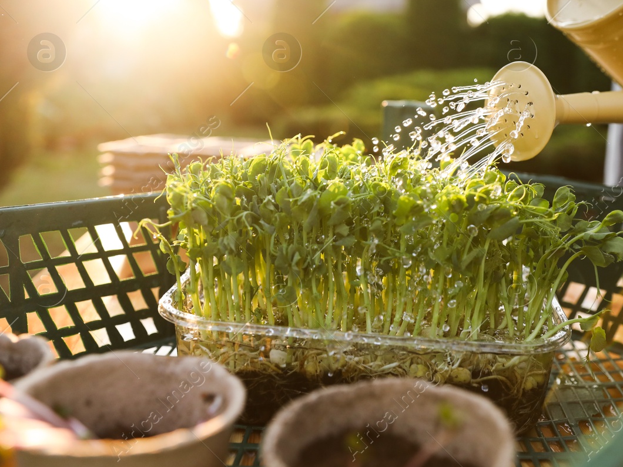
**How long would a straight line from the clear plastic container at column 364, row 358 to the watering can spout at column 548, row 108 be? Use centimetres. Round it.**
15

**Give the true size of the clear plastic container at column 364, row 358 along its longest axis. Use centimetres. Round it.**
17

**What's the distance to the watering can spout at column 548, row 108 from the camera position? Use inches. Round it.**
13

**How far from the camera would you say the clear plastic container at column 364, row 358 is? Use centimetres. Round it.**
31

